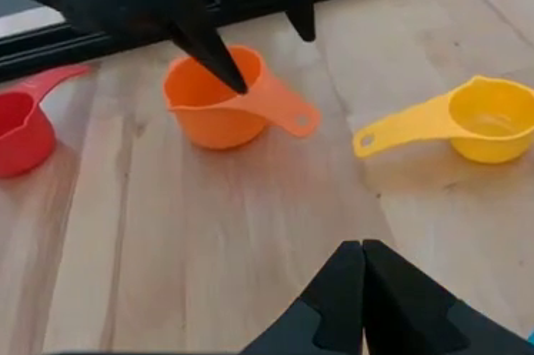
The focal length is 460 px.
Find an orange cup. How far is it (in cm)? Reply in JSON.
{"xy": [223, 117], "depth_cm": 34.7}
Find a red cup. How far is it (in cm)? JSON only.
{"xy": [7, 153], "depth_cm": 38.1}
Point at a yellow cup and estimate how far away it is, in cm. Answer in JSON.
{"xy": [487, 114], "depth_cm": 34.9}
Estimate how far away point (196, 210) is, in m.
0.343
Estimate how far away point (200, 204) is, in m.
0.346
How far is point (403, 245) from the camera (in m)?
0.294
